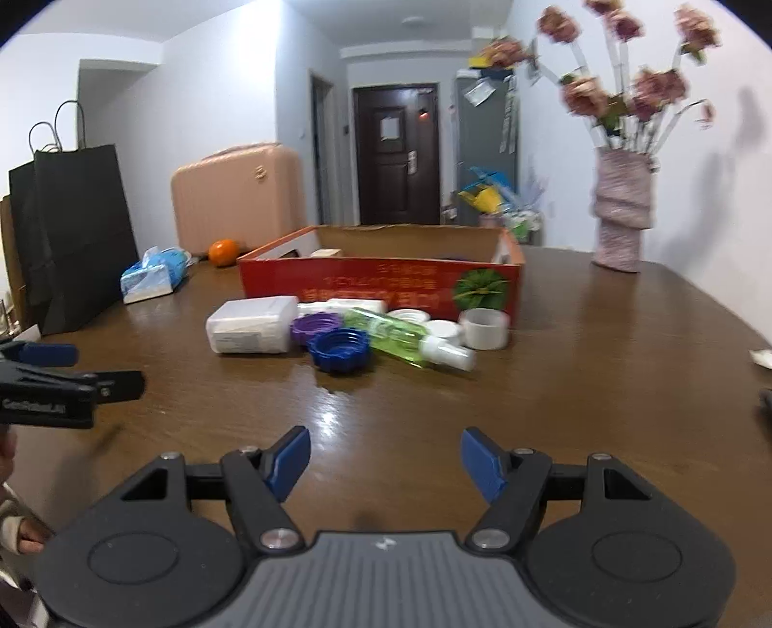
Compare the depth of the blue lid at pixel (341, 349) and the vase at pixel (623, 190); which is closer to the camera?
The blue lid.
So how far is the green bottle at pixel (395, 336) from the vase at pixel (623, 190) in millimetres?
539 millimeters.
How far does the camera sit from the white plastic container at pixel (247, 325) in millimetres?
320 millimeters.
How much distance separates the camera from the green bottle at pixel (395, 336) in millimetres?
307 millimeters.
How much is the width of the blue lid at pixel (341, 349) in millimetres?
50 millimeters.
